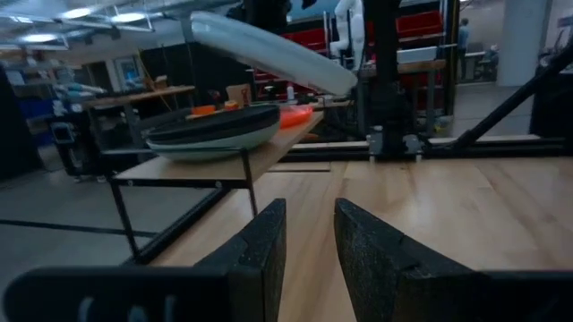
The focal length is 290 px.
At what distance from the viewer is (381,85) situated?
67.7cm

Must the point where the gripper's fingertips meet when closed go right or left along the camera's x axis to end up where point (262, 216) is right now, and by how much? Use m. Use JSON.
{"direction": "left", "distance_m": 0.018}

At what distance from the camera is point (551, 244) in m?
0.368

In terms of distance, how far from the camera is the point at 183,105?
4150mm

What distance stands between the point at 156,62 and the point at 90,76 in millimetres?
1416

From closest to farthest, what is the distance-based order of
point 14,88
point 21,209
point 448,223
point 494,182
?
1. point 448,223
2. point 494,182
3. point 21,209
4. point 14,88

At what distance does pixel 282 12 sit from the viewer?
0.384 metres

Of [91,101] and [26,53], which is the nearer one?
[91,101]

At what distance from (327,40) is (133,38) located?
3.437 meters

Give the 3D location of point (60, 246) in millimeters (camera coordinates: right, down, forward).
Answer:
(-1831, 658, 2304)

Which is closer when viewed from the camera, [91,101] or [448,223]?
[448,223]

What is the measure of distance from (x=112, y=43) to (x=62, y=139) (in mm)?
1987

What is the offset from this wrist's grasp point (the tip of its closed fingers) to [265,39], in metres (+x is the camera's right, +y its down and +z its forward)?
(-0.029, -0.121, 0.126)

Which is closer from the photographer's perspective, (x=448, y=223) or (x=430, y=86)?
(x=448, y=223)

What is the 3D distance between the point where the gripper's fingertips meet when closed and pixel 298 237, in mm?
358

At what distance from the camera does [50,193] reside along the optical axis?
3581 millimetres

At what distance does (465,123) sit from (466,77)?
2.854 ft

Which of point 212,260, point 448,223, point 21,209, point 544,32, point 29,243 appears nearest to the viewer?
point 212,260

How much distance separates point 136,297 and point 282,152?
371 mm

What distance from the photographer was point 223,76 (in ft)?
12.941

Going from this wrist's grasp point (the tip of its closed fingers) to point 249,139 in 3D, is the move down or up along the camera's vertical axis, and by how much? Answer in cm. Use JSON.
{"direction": "up", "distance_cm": 5.0}

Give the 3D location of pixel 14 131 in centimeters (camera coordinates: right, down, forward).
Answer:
(-398.2, -48.8, 418.0)

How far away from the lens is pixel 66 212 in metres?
2.963

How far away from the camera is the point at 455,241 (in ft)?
1.298

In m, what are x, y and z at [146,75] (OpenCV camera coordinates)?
(-2.151, -1.348, 4.365)

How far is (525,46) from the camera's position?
3.674 m

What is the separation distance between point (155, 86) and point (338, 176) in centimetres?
408.9
